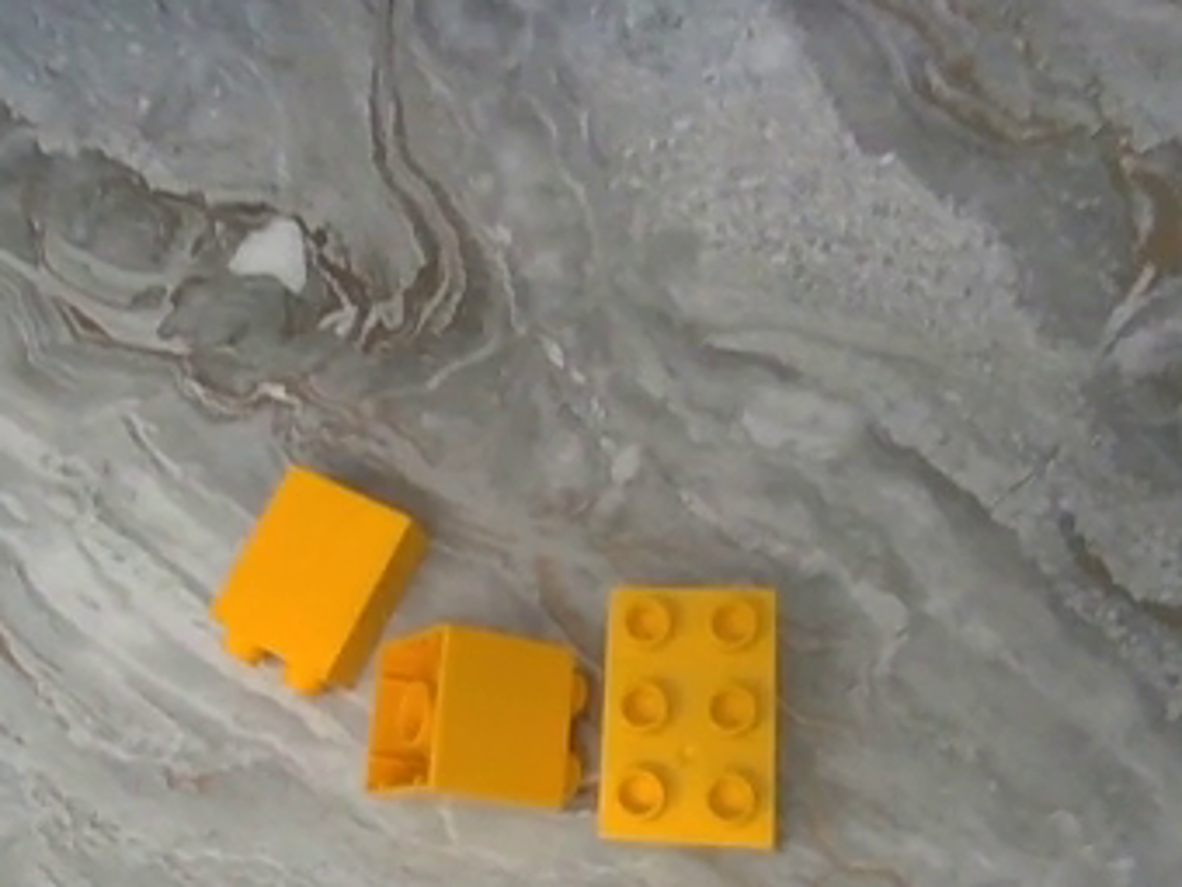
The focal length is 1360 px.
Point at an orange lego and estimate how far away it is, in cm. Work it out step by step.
Location: (686, 756)
Edges: (686, 589), (686, 843)
Apparent size = 843 - 589 = 254 px
Actual size ~ 4.7 cm
Depth = focal length * actual size / apparent size = 1360 * 4.7 / 254 = 25.2 cm
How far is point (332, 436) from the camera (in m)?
0.312
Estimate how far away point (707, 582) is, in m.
0.279
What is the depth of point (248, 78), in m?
0.353
